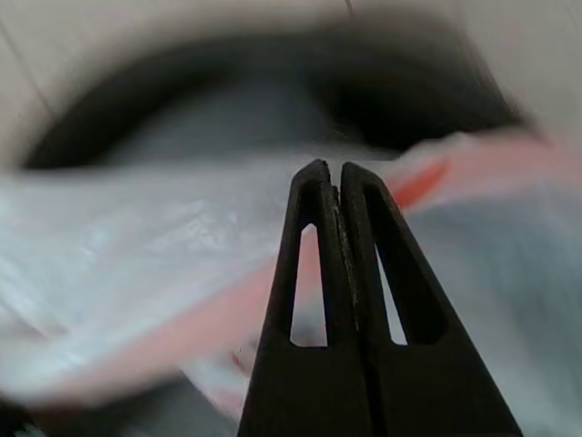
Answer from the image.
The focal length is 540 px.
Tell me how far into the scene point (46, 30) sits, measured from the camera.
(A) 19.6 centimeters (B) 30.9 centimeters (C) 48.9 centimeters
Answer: C
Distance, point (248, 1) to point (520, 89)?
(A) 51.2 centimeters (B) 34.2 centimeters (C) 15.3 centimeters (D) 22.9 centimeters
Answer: D
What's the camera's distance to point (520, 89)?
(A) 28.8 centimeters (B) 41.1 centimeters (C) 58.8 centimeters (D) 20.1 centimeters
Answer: B
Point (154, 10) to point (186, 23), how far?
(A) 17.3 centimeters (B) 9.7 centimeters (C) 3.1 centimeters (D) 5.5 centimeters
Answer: C
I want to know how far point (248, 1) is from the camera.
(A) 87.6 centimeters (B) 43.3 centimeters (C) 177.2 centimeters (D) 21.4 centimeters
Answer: B
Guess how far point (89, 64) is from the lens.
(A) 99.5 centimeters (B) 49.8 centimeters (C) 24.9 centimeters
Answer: B
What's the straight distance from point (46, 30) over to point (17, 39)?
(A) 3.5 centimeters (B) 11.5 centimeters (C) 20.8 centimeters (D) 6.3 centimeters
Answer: A
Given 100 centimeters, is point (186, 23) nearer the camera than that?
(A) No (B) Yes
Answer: B
